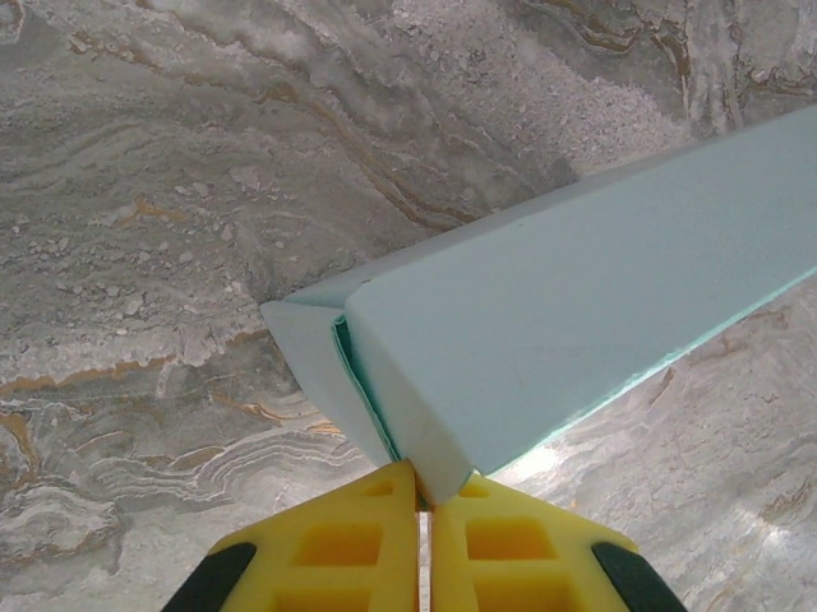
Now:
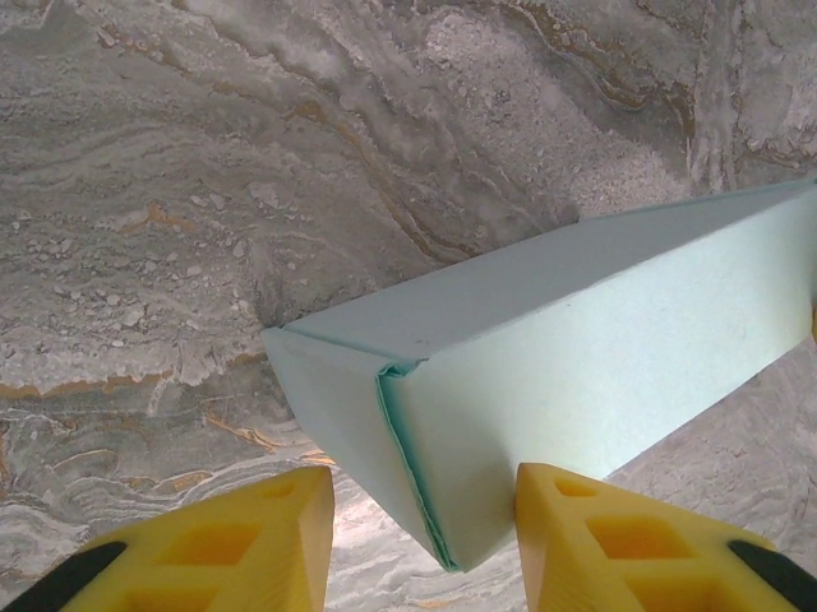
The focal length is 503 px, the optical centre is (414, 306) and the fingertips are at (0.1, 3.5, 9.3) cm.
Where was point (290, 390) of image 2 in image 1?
[290, 362]
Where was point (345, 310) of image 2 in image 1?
[331, 280]
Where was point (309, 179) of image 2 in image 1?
[288, 158]
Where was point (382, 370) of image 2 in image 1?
[338, 319]
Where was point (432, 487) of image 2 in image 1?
[393, 426]
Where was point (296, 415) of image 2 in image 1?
[302, 386]
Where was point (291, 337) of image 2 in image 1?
[279, 306]
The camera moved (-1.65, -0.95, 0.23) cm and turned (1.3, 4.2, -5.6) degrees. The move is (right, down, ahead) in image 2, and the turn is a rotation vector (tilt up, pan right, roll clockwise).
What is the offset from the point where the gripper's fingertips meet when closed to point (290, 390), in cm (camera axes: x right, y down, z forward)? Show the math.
Same point in image 1: (290, 362)
Lens distortion: small
Without the rotation = (290, 362) rotated by (-1.3, -4.2, 5.6) degrees = (244, 360)
Parallax in x = 244 - 290 = -46 px
Pixels from centre = 244 - 414 = -170 px
Depth = (focal length × move right - pixels from centre × move ahead) / parallax = (503 × (-1.65) - (-170) × 0.23) / (-46) = (-829.95 - (-39.1)) / (-46) = -790.85 / (-46) = 17.2 cm
Right of the camera = (x - centre x) × depth / focal length = (290 - 414) × 17.2 / 503 = -4.2 cm
Down from the camera = (y - centre y) × depth / focal length = (390 - 306) × 17.2 / 503 = 2.9 cm
Offset = (right, down, depth) - fingertips = (-4.2, 2.9, 17.2) - (0.1, 3.5, 9.3) = (-4.3, -0.6, 7.9) cm
Between the fingers? no
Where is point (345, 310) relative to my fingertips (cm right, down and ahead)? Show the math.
Same point in image 1: (331, 280)
Lens distortion: small
Without the rotation = (331, 280) rotated by (-1.3, -4.2, 5.6) degrees = (295, 281)
Parallax in x = 295 - 345 = -50 px
Pixels from centre = 295 - 414 = -119 px
Depth = (focal length × move right - pixels from centre × move ahead) / parallax = (503 × (-1.65) - (-119) × 0.23) / (-50) = (-829.95 - (-27.37)) / (-50) = -802.58 / (-50) = 16.1 cm
Right of the camera = (x - centre x) × depth / focal length = (345 - 414) × 16.1 / 503 = -2.2 cm
Down from the camera = (y - centre y) × depth / focal length = (310 - 306) × 16.1 / 503 = 0.1 cm
Offset = (right, down, depth) - fingertips = (-2.2, 0.1, 16.1) - (0.1, 3.5, 9.3) = (-2.3, -3.4, 6.8) cm
Between the fingers? no
